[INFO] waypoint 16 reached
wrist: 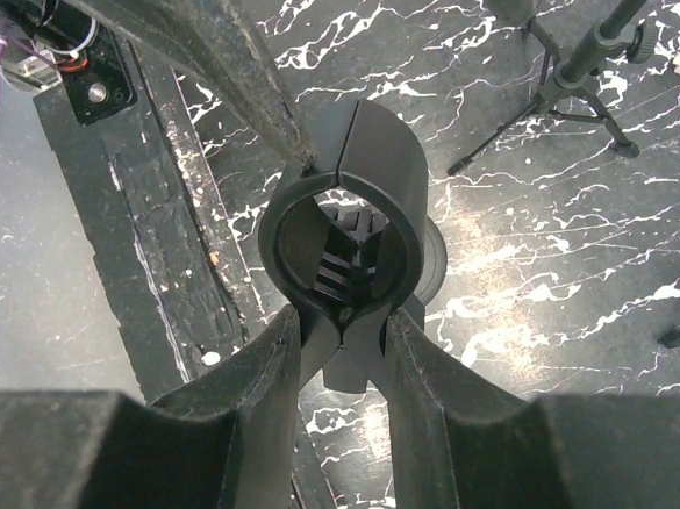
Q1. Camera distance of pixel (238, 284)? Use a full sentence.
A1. Judging by eye, pixel (238, 284) is 46.8 cm from the camera.

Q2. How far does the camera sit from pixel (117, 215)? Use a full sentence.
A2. The range from the camera to pixel (117, 215) is 48.4 cm.

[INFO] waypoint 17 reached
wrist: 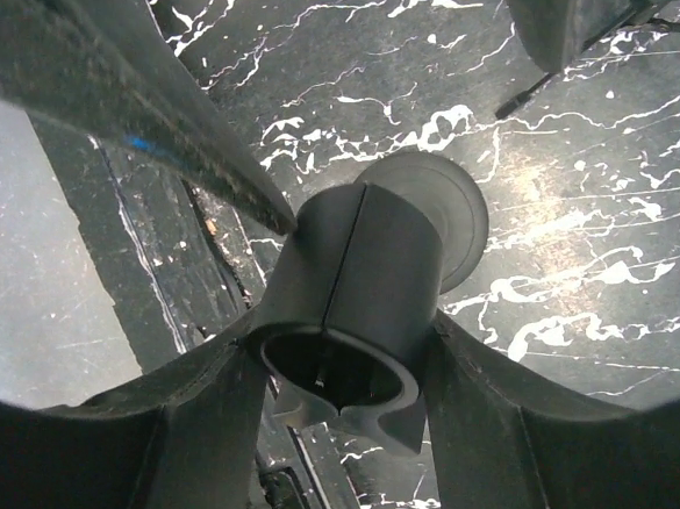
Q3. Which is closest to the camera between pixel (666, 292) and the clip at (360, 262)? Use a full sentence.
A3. Of pixel (666, 292) and the clip at (360, 262), the lower depth value goes to the clip at (360, 262).

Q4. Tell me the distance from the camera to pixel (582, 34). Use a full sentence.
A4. Relative to the camera, pixel (582, 34) sits at a depth of 9.9 cm.

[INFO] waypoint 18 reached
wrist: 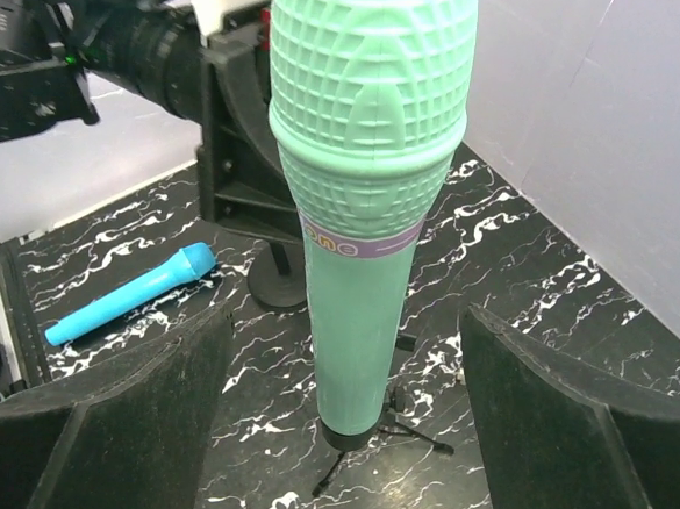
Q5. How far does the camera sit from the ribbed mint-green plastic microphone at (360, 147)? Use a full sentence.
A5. The estimated depth of the ribbed mint-green plastic microphone at (360, 147) from the camera is 9.2 cm.

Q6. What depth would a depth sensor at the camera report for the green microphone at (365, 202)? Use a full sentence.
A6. The range from the camera to the green microphone at (365, 202) is 10.2 cm.

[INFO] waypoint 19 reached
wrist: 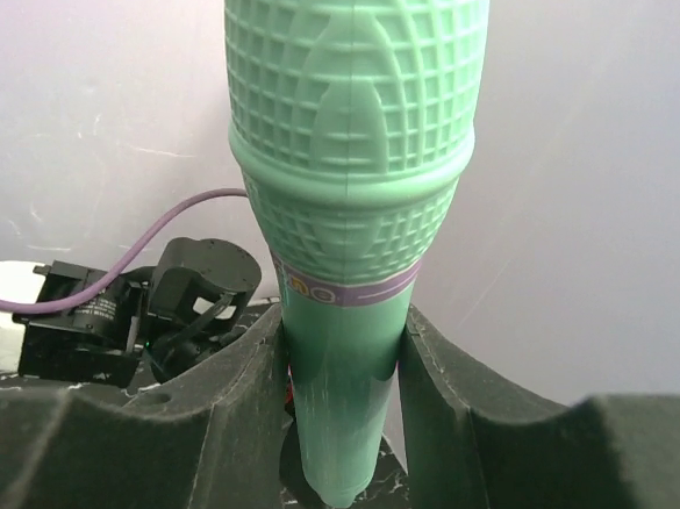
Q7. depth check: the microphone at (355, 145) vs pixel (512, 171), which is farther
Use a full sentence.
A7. Of the microphone at (355, 145) and pixel (512, 171), the one sitting further away is pixel (512, 171).

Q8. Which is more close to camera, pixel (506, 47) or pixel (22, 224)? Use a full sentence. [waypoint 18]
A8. Looking at pixel (506, 47) and pixel (22, 224), what sits nearer the lens is pixel (506, 47).

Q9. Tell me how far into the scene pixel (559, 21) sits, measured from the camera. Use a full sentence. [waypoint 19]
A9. Pixel (559, 21) has a depth from the camera of 55.1 cm.

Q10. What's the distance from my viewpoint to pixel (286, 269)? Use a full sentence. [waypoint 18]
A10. The camera sees pixel (286, 269) at a depth of 62.9 cm.

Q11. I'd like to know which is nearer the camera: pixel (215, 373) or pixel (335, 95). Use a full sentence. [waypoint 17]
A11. Comparing how far pixel (215, 373) and pixel (335, 95) are from the camera, the nearer is pixel (215, 373).

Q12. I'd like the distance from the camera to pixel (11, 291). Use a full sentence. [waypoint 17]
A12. The distance from the camera to pixel (11, 291) is 46.3 cm.

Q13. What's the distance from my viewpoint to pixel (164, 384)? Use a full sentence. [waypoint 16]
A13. Along the camera's viewing axis, pixel (164, 384) is 47.5 cm out.

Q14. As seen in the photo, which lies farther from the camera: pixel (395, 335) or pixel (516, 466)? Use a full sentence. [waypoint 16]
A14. Comparing pixel (516, 466) and pixel (395, 335), the more distant object is pixel (395, 335).

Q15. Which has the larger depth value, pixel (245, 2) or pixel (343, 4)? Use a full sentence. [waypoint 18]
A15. Looking at pixel (245, 2) and pixel (343, 4), the one further back is pixel (245, 2).

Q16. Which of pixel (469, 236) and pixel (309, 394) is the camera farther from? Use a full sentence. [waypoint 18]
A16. Out of pixel (469, 236) and pixel (309, 394), the one further from the camera is pixel (469, 236).

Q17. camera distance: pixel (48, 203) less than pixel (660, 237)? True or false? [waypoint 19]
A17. False.

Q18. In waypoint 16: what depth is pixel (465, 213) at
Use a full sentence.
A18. Along the camera's viewing axis, pixel (465, 213) is 42.4 cm out.

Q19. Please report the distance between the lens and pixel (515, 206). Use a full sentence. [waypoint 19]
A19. The image puts pixel (515, 206) at a depth of 61.1 cm.

